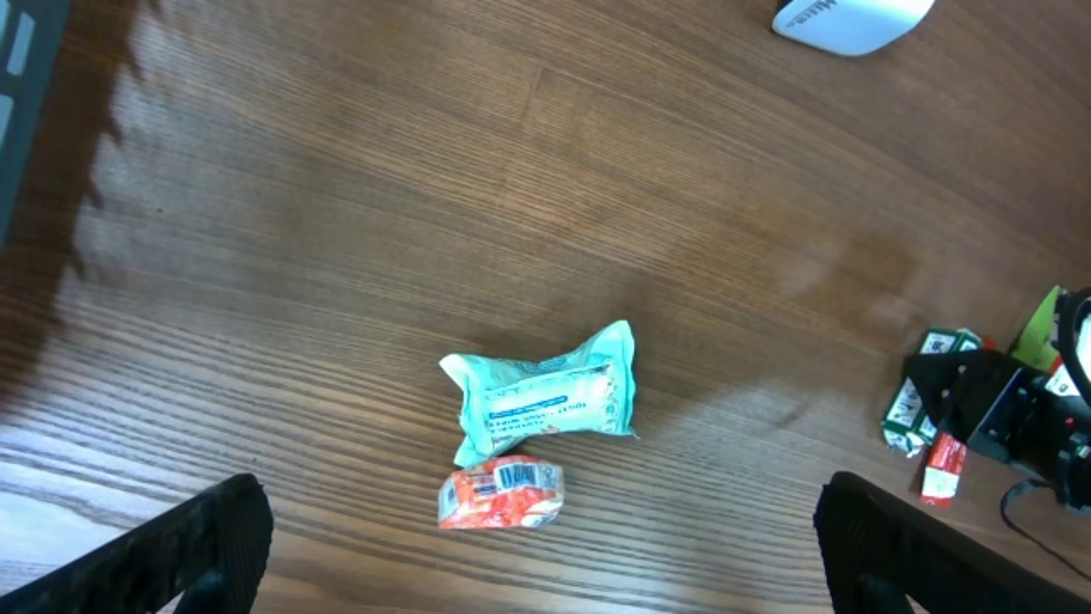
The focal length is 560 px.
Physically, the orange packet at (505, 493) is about 74 mm in length.
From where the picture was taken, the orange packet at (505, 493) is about 330 mm away.
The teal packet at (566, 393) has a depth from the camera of 336 mm.
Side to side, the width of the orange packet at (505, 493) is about 40 mm.
